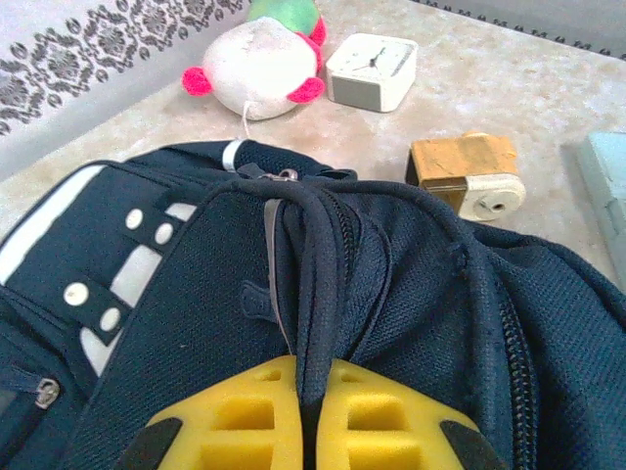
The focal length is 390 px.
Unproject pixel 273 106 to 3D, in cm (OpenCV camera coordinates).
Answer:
(-3.5, -13.8, 40.2)

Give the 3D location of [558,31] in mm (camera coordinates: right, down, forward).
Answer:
(356, -291, 537)

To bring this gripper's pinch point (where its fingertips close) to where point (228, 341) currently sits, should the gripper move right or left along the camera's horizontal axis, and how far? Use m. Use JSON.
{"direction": "left", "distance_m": 0.029}

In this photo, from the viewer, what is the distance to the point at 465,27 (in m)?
0.521

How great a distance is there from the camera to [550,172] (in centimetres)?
35.5

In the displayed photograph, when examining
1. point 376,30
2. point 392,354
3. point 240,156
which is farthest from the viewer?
point 376,30

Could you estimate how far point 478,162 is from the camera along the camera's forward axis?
1.001 feet

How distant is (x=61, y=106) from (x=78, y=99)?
0.068ft

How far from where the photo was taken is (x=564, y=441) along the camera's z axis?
8.6 cm

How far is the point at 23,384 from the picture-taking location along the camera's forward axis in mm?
212

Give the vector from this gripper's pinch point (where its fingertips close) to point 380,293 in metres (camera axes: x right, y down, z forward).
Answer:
(0.019, -0.019, 0.012)

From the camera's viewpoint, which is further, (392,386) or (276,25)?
(276,25)

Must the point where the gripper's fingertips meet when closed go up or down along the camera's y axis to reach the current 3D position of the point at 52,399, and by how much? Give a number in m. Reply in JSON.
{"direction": "down", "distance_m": 0.054}

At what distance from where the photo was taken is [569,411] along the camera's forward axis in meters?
0.087

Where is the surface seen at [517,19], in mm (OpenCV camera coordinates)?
(312, -323, 561)

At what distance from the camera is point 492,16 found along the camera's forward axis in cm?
58.2

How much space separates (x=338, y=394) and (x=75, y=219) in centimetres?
26.0

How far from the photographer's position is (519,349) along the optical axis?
3.74 inches

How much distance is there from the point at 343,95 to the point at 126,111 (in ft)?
0.874

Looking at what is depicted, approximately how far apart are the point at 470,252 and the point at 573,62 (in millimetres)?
491

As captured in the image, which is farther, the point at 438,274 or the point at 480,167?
the point at 480,167

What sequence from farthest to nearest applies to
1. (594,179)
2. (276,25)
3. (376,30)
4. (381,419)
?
(376,30) → (276,25) → (594,179) → (381,419)

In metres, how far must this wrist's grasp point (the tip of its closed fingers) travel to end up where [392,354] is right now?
0.022

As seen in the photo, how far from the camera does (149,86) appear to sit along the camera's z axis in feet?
1.613

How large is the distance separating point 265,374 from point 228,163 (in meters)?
0.218

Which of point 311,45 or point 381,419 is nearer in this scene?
point 381,419
